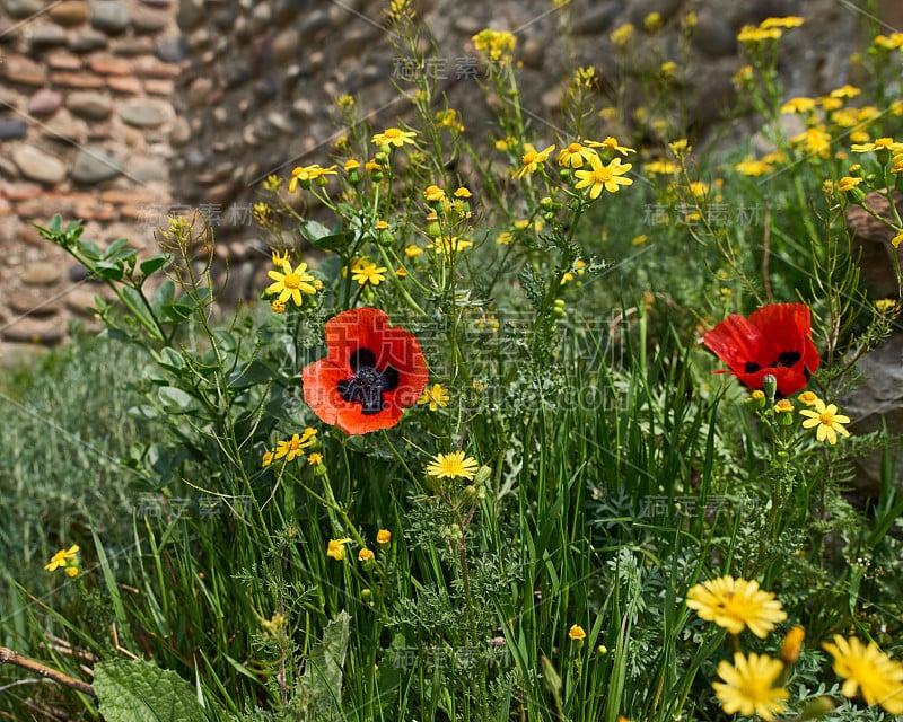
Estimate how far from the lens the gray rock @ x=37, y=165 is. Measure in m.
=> Roughly 3.91 meters from the viewpoint.
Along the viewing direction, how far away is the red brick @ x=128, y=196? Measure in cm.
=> 409 centimeters from the camera.
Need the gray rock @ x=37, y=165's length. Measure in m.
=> 0.20 meters, roughly.
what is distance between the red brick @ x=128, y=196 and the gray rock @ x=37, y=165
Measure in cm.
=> About 31 centimeters, straight-line.
